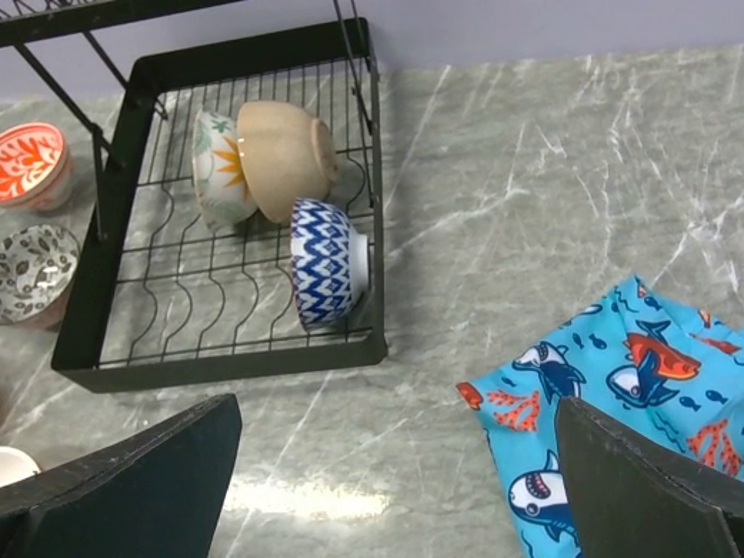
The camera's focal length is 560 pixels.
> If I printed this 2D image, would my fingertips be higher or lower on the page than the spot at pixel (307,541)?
Higher.
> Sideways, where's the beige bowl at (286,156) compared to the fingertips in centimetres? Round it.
Left 11 cm.
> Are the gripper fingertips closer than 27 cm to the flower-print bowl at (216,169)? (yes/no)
No.
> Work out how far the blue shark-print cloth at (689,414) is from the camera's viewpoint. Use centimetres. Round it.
40 cm.
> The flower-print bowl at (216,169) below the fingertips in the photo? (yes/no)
No.
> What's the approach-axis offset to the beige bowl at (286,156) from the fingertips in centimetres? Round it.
36 cm.
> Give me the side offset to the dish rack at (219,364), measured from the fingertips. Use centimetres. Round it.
Left 16 cm.
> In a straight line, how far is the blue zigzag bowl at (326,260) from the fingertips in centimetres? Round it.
31 cm.
